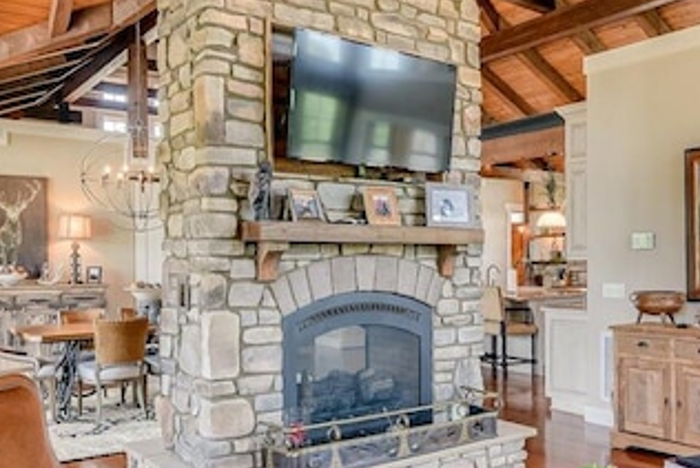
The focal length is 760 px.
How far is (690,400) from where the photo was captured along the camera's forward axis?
479cm

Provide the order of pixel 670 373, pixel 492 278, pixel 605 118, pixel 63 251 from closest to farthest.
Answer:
pixel 670 373, pixel 605 118, pixel 63 251, pixel 492 278

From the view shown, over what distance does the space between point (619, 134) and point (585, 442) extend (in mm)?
2476

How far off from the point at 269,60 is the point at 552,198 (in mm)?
11445

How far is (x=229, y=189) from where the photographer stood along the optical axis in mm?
3913

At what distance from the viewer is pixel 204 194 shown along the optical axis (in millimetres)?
3856

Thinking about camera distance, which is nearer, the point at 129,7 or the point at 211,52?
the point at 211,52

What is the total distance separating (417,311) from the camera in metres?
4.51

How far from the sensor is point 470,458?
170 inches

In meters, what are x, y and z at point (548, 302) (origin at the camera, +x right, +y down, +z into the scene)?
(2.11, 0.73, 7.85)

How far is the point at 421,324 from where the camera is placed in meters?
4.52

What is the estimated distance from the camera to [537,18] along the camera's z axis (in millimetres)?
8607

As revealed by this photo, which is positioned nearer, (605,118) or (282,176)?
(282,176)

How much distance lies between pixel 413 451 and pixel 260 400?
89 centimetres

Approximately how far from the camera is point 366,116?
428 cm

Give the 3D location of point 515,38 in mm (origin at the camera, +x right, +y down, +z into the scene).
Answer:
(1954, -2273, 8938)

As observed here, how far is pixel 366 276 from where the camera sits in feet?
14.1

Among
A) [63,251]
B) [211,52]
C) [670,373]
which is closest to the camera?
[211,52]

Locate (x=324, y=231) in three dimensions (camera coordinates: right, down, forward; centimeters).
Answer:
(-12, 0, 389)

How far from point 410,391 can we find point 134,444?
5.26 ft

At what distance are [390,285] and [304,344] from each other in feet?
2.06

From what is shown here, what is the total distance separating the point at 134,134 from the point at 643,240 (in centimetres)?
492

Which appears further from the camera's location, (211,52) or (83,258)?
(83,258)
